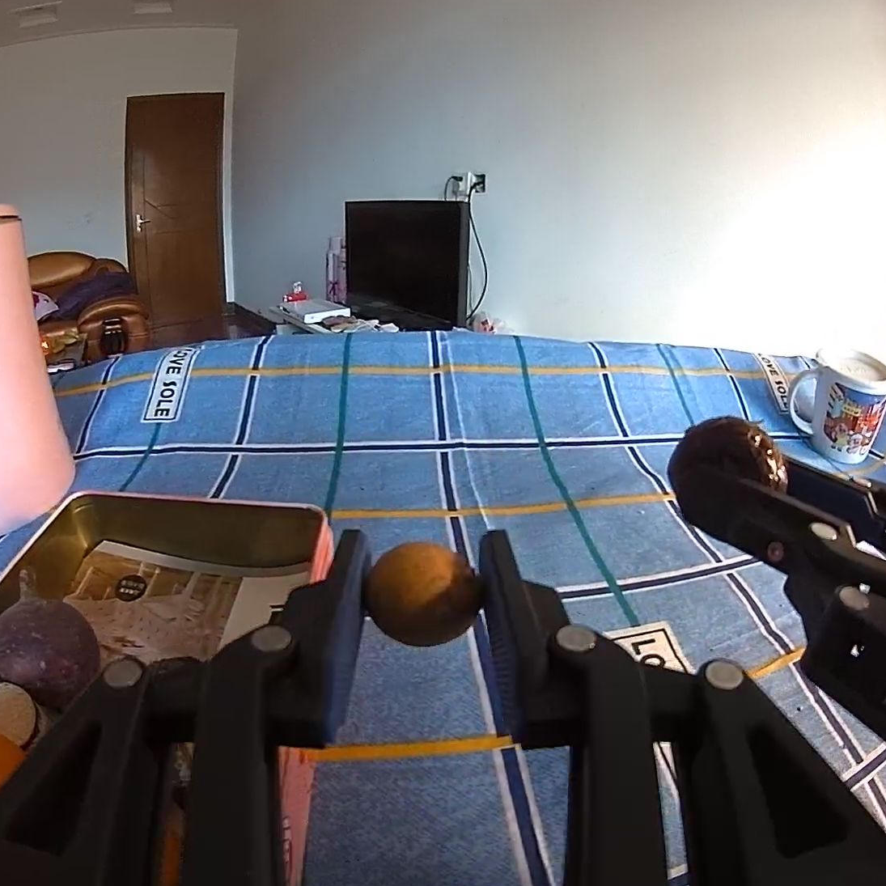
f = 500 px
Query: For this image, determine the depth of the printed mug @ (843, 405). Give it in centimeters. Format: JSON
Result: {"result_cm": 35.0}
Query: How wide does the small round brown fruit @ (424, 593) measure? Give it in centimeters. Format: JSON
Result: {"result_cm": 2.6}
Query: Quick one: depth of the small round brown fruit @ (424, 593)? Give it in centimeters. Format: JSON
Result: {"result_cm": 10.1}
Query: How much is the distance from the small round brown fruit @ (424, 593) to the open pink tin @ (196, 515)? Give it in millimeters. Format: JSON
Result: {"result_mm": 173}
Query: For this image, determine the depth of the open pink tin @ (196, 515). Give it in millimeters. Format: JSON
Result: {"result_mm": 229}
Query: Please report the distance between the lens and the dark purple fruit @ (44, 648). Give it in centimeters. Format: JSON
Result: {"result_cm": 13.2}
